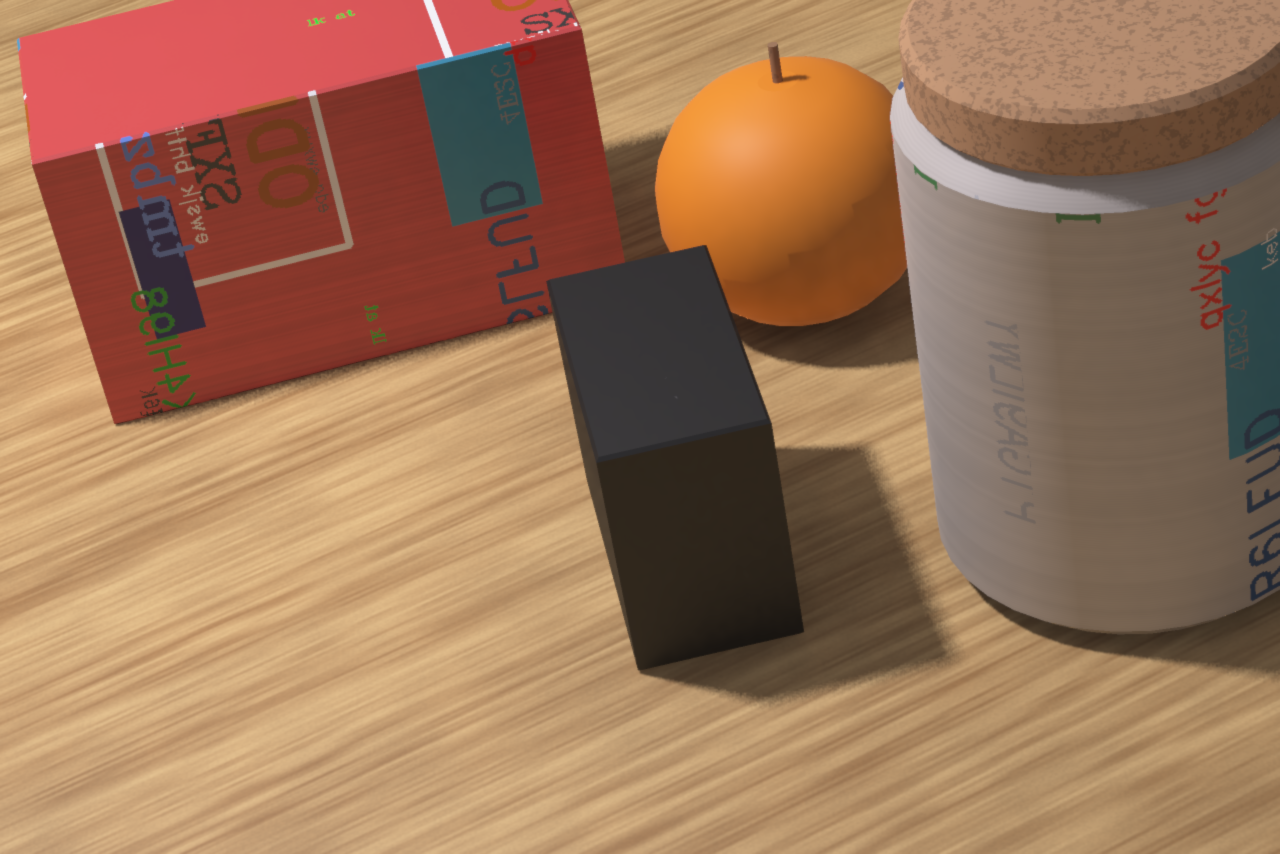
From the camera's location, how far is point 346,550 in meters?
0.704

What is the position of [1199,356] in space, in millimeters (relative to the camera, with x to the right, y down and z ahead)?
(111, -14, 589)

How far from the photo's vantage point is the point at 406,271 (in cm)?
75.4

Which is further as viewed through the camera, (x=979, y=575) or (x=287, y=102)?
(x=287, y=102)

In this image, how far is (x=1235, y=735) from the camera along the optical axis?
60.9cm

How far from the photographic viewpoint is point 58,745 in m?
0.662

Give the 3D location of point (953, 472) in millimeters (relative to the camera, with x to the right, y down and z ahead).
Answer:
(67, 10, 635)

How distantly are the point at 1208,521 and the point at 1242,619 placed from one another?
0.034 metres

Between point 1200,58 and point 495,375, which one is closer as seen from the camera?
point 1200,58

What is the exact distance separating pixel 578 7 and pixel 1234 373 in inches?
14.14

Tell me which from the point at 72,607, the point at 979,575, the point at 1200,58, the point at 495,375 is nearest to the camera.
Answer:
the point at 1200,58

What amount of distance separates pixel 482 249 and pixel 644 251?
53 mm

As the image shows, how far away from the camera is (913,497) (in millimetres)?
687

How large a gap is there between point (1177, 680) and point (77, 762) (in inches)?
9.46

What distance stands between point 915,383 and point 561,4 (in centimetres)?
12.9

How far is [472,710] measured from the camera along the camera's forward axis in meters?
0.651

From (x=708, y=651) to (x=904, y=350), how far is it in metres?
0.118

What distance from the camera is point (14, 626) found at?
700 millimetres

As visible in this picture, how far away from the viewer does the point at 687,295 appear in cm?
66.2

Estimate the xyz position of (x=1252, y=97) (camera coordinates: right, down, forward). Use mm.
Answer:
(117, -63, 566)

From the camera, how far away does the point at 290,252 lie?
744 millimetres

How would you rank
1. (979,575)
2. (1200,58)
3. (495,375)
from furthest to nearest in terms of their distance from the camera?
(495,375), (979,575), (1200,58)

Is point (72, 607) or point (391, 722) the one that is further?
point (72, 607)
